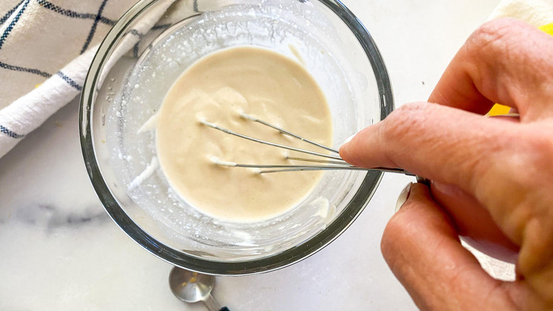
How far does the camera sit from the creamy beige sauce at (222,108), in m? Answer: 0.235 m
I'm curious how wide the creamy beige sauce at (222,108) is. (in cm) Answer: 7.3 cm
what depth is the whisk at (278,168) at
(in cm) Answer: 22.8 cm
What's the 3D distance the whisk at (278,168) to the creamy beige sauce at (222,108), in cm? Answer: 3.5 cm
